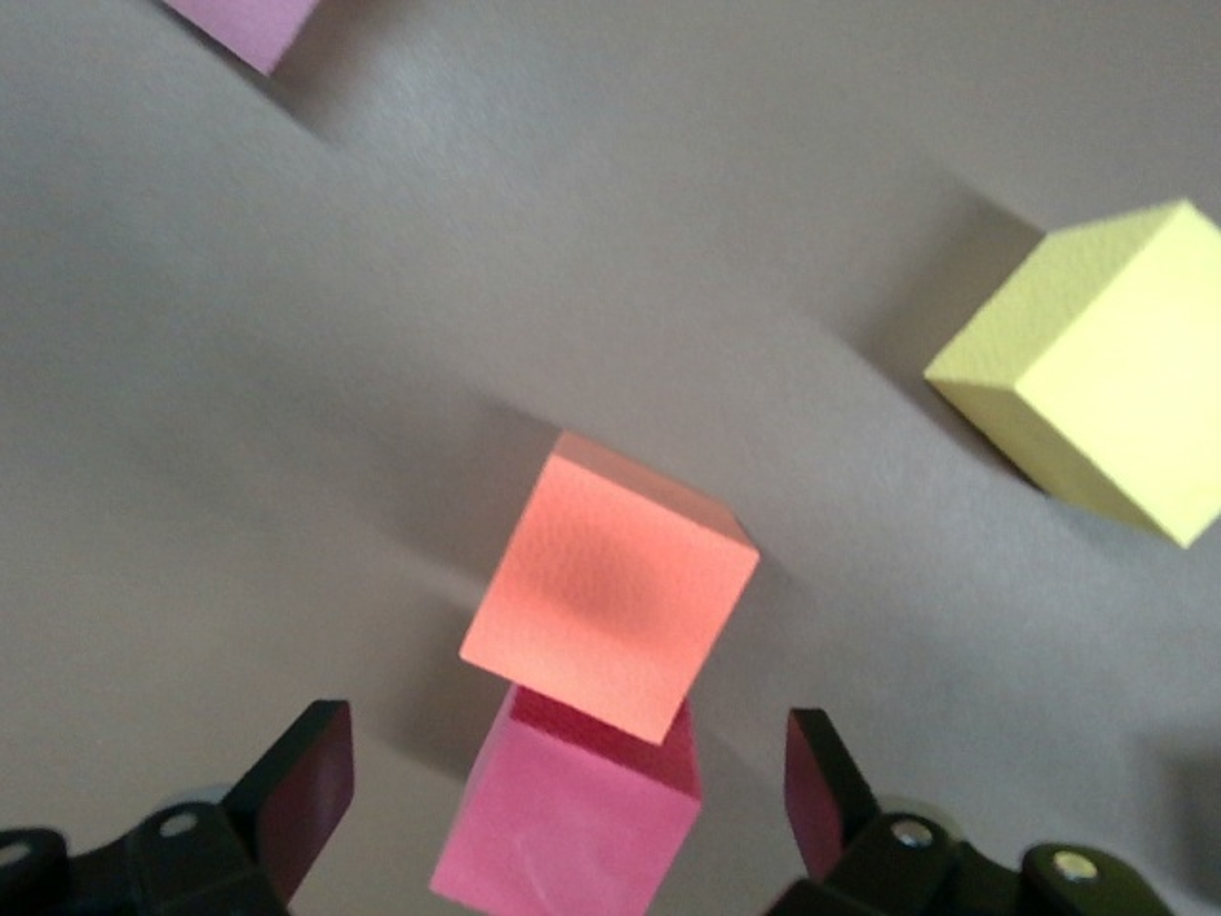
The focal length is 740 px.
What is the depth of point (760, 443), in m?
0.247
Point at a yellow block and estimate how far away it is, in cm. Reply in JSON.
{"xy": [1088, 367], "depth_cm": 18.4}
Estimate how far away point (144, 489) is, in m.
0.251
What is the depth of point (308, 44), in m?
0.228
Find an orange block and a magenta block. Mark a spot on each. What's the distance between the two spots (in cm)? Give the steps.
Orange block: at (624, 571), depth ≈ 19.1 cm
Magenta block: at (579, 811), depth ≈ 20.5 cm
Difference across the image ≈ 7.0 cm
Depth difference = 20.5 − 19.1 = 1.4 cm
Total distance = √(difference across the image² + depth difference²) = √(7.0² + 1.4²) = 7.1 cm
